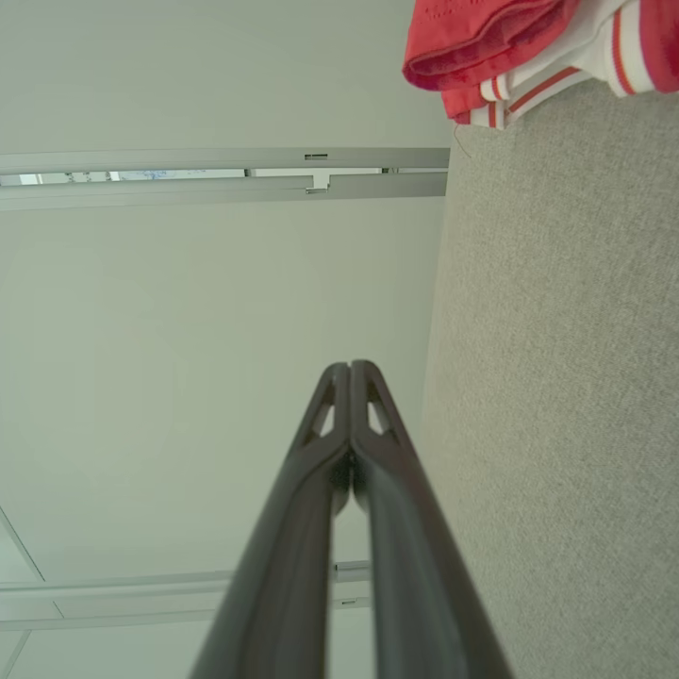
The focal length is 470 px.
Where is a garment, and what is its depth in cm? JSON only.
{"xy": [471, 36], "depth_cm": 17.5}
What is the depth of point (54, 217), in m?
0.742
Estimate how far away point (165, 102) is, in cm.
67.0
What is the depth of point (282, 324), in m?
0.873
